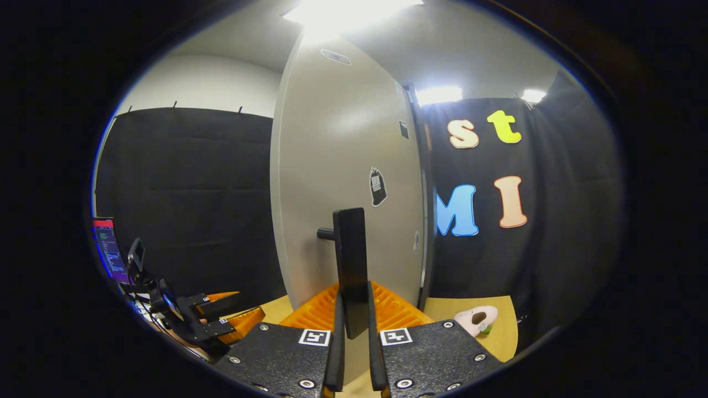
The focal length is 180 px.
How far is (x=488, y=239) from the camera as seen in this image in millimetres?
729

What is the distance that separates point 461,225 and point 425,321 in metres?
0.92

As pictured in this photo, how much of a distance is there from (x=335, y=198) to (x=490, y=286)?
1.07 m

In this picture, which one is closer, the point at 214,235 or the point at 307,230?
the point at 307,230

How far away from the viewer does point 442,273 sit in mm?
855

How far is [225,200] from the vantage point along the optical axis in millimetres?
677

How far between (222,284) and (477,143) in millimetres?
1665

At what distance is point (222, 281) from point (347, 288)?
36.37 inches

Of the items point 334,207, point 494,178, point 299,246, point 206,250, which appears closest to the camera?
point 299,246

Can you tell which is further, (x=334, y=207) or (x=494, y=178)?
(x=494, y=178)

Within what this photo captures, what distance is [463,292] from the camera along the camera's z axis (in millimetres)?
760

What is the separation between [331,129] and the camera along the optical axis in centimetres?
15.1

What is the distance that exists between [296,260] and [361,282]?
0.05 metres

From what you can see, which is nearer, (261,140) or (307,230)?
(307,230)

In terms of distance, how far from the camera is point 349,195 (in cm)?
16.6

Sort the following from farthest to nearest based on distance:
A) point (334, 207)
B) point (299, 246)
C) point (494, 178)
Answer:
1. point (494, 178)
2. point (334, 207)
3. point (299, 246)

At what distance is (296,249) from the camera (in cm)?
11.5

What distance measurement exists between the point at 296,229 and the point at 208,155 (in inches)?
33.90

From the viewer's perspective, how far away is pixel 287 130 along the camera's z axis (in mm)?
115

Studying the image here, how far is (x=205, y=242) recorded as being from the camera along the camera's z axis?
595 mm

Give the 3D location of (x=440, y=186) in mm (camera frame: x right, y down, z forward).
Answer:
(475, -106, 911)

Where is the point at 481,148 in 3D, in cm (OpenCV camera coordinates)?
(73.3, -35.8, 79.4)

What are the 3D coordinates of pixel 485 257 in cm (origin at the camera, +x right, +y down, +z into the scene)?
(70.1, 33.0, 72.5)
